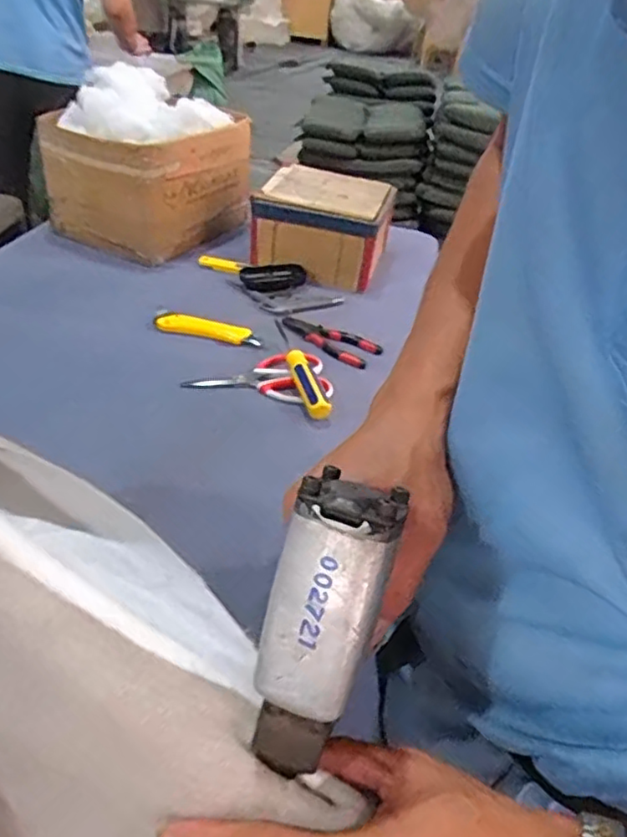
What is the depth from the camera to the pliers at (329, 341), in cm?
93.1
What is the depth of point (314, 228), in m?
1.060
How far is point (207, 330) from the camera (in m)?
0.905
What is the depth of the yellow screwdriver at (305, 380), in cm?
83.1
